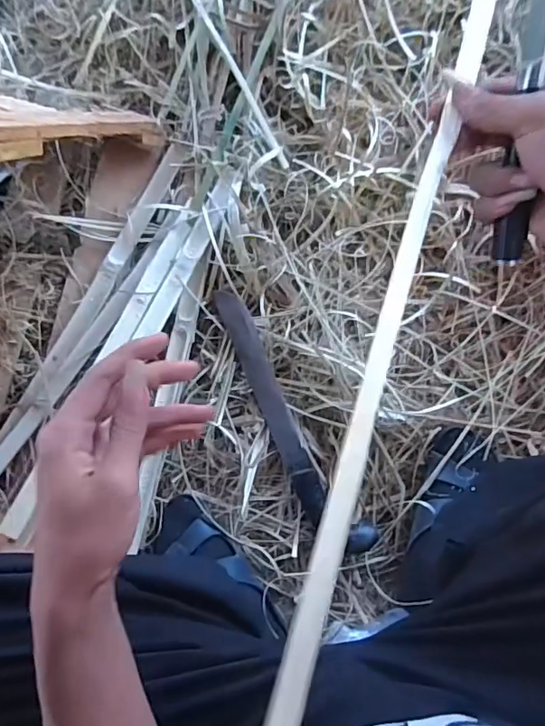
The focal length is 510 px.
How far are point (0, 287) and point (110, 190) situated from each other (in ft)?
0.657

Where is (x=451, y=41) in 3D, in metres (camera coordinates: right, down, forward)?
(0.212, -0.374, 0.665)

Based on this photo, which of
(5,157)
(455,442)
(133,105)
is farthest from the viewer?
(133,105)

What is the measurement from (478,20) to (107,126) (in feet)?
1.288

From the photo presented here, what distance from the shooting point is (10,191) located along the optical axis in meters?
0.739

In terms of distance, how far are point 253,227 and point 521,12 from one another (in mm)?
382

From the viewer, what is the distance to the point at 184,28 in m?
0.742

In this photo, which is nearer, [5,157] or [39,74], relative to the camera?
[5,157]

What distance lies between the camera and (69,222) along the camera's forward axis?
0.714 meters

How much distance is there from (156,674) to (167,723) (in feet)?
0.117

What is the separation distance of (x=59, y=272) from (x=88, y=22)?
1.093 feet

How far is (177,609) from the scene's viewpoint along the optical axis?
0.436 metres

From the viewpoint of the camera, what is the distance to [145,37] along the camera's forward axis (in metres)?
0.768

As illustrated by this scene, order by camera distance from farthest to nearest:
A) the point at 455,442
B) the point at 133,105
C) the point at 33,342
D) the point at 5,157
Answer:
the point at 133,105, the point at 33,342, the point at 455,442, the point at 5,157

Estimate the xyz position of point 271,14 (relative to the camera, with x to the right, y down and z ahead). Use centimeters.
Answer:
(-0.1, -42.5, 69.9)

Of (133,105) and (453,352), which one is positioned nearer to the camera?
(453,352)

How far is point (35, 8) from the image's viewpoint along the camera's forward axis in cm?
81.4

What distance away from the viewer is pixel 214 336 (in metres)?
0.724

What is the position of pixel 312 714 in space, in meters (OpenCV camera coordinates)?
(0.031, 0.274, 0.363)

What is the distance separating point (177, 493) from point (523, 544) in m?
0.443

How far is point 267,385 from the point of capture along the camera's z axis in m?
0.679

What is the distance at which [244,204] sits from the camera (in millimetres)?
689

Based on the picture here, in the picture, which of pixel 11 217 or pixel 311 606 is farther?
pixel 11 217
